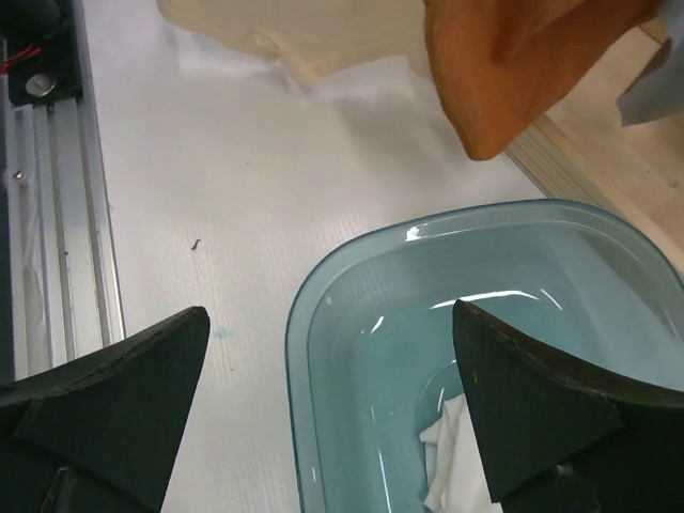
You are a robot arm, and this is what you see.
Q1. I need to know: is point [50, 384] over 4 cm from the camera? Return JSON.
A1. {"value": true}

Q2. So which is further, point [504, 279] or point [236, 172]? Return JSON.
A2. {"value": "point [236, 172]"}

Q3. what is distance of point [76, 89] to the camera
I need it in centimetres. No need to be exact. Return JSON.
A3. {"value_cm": 43}

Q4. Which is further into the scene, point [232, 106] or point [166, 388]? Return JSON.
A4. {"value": "point [232, 106]"}

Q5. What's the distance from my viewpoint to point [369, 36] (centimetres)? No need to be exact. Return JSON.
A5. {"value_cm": 36}

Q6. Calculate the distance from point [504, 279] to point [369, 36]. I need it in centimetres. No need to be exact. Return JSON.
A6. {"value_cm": 23}

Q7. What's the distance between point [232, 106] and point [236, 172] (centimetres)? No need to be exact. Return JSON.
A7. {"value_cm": 8}

